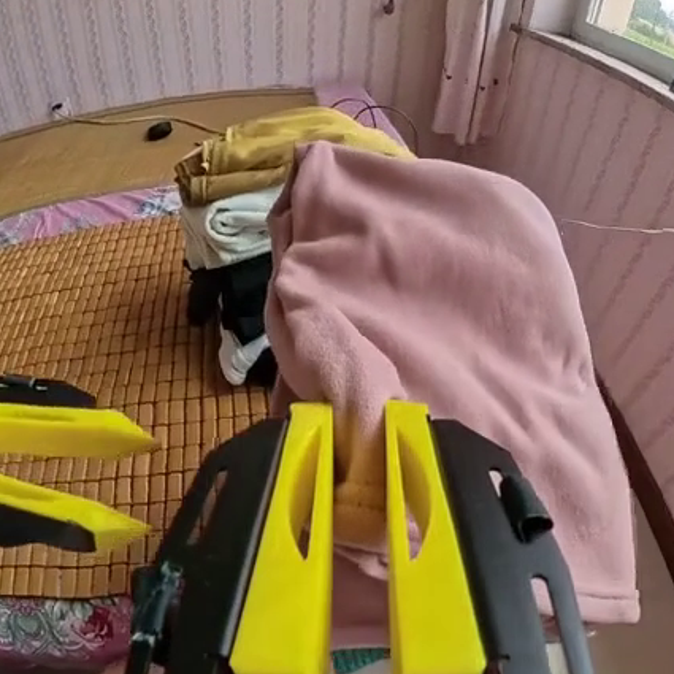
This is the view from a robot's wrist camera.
viewer distance to point (614,300) - 1047 millimetres
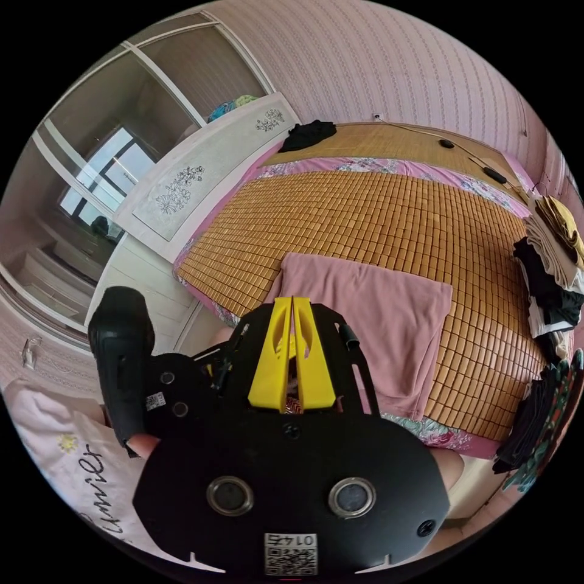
viewer distance to point (302,292) - 412 millimetres
